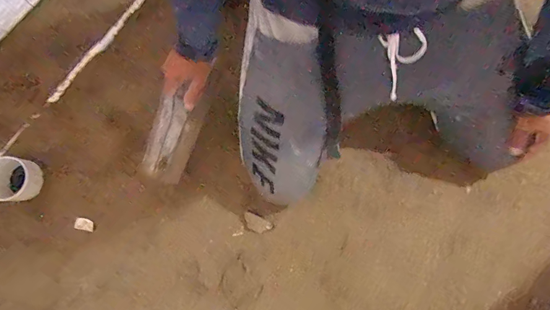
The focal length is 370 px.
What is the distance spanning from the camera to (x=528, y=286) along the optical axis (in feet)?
2.404

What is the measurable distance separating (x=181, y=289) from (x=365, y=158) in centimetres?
47.8

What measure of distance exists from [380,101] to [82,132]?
0.679 meters

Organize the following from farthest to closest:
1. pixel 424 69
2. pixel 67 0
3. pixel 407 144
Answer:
1. pixel 67 0
2. pixel 407 144
3. pixel 424 69

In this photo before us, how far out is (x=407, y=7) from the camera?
0.540 metres

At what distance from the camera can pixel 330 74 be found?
23.27 inches

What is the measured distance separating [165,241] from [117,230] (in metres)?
0.117

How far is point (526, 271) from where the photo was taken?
0.744 meters

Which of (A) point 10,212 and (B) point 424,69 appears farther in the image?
(A) point 10,212

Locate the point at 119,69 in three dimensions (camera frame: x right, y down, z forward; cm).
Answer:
(-38.0, -20.9, 89.4)

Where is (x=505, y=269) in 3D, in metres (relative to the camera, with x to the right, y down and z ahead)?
(0.472, 0.234, 0.749)

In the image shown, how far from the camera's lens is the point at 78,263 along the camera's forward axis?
0.772 metres

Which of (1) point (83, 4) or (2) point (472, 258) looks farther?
(1) point (83, 4)

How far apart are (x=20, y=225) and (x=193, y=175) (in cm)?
39.0

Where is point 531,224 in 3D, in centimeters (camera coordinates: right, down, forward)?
(53.9, 14.5, 76.8)

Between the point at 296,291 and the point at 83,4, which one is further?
the point at 83,4

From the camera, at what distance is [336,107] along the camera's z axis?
2.009 feet

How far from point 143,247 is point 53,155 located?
300 mm

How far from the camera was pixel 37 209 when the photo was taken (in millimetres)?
799

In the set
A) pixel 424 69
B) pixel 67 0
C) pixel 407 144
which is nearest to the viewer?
pixel 424 69

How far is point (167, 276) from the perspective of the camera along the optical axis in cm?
75.8

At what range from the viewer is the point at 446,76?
0.632 m

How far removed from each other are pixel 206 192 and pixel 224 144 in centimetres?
11.1
